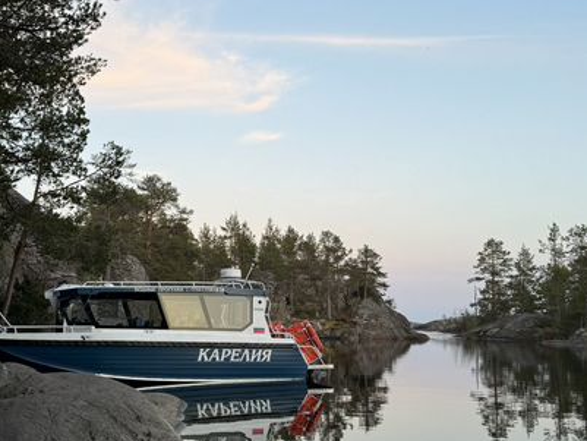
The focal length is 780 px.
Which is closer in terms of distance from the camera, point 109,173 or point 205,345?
point 205,345

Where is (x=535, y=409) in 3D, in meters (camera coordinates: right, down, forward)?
(6.71, 5.27, 21.83)

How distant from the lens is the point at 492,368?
4100cm

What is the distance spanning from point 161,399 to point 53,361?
13.2ft

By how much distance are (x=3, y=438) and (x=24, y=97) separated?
11235 mm

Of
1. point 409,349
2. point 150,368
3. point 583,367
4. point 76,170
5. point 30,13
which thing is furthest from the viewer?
point 409,349

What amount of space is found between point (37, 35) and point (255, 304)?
416 inches

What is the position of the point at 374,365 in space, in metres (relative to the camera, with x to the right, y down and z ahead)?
(4.46, 8.07, 43.39)

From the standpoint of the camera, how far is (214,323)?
23.0 m

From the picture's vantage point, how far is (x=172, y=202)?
241 ft

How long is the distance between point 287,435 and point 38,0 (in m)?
10.7

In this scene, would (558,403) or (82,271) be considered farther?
(82,271)

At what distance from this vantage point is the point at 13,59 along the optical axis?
13071 mm

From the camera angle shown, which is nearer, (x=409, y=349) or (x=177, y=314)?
(x=177, y=314)

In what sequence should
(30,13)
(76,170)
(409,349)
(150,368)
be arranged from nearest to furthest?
(30,13), (150,368), (76,170), (409,349)

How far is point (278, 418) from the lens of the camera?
758 inches

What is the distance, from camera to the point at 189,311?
73.8ft

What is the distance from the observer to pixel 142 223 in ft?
224

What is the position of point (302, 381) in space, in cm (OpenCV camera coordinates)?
(28, 527, 2541)

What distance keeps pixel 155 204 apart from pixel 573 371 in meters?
43.8

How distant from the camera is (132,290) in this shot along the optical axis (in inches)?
859

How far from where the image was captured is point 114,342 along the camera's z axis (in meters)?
20.6

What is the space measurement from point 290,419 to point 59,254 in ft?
38.6
